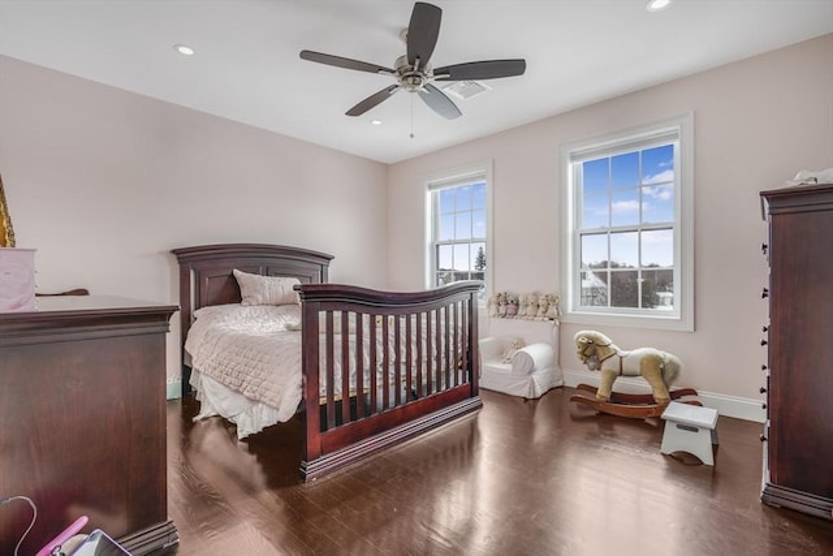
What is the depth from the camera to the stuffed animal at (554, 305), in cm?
404.3
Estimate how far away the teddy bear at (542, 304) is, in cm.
410.5
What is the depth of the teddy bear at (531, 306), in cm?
421.3
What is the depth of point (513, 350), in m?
4.188
